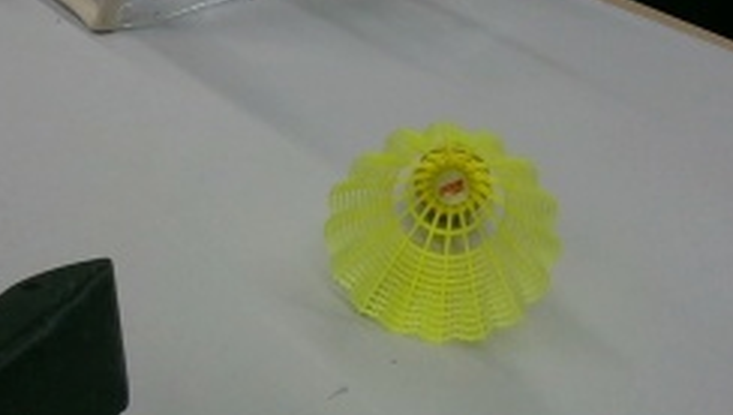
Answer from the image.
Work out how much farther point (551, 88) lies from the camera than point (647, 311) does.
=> 12.7 cm
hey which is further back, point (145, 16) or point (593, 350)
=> point (145, 16)
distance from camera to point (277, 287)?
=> 20.4 cm
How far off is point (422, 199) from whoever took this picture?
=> 22.1 cm
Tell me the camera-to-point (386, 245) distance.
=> 20.7 cm
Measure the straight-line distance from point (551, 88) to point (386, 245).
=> 17.9 cm
